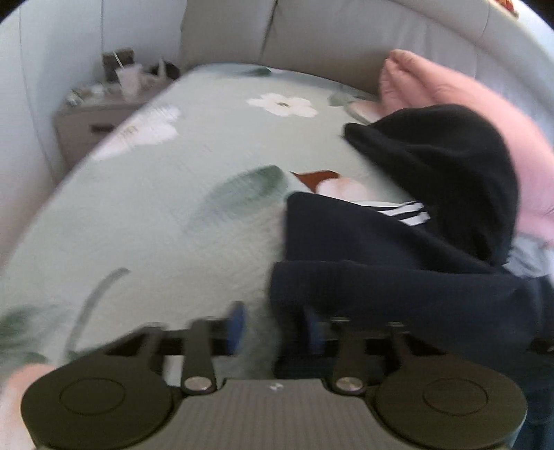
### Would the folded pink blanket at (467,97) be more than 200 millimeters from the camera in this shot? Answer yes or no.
Yes

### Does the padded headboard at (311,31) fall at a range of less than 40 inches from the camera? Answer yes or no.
Yes

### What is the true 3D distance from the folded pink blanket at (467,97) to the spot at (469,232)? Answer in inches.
10.6 inches

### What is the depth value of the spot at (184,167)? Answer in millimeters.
295 millimeters

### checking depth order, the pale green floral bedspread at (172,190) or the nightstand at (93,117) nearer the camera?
The pale green floral bedspread

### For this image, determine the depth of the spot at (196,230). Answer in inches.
9.2 inches

